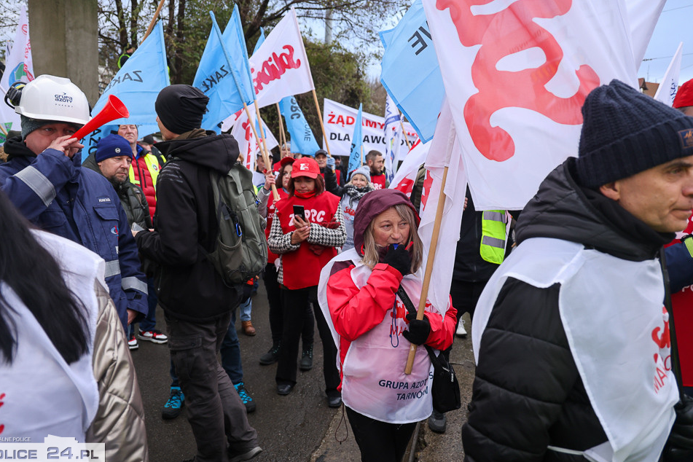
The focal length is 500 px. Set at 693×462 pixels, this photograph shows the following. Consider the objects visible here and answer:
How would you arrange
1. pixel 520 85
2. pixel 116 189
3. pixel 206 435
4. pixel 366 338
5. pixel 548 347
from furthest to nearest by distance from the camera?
pixel 116 189
pixel 206 435
pixel 366 338
pixel 520 85
pixel 548 347

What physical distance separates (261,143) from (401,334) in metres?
3.34

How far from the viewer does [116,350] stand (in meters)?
1.23

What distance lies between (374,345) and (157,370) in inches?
117

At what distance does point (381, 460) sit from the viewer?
232cm

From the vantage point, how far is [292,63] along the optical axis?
6.06 m

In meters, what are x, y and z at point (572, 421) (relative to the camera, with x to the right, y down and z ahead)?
(0.60, 0.51, 1.35)

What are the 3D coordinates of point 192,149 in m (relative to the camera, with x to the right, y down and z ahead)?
(-0.84, -0.44, 2.76)

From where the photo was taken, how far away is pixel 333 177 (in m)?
7.67

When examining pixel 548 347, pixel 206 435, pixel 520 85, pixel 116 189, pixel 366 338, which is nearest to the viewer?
pixel 548 347

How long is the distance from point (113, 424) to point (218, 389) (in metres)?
1.87

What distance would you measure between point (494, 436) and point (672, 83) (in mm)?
4012

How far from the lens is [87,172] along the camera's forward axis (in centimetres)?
264

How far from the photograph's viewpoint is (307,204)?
4.37 m

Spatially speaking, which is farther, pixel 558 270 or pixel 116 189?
pixel 116 189

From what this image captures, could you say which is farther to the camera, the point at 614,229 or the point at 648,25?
the point at 648,25

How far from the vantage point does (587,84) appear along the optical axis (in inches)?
76.2

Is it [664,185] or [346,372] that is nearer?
[664,185]

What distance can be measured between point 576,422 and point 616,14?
151cm

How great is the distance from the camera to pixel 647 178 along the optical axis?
54.1 inches

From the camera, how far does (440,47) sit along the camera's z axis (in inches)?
82.7

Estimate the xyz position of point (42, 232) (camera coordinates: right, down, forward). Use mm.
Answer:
(-765, 3, 1265)

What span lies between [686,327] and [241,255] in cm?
217
